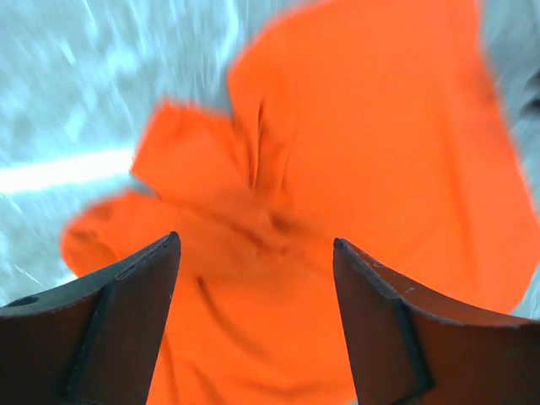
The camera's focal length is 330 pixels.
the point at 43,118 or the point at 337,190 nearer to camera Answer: point at 43,118
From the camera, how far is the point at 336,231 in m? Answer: 0.351
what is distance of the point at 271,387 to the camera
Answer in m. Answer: 0.333
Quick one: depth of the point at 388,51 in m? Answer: 0.360
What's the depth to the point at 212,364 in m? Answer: 0.313
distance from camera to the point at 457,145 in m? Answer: 0.398
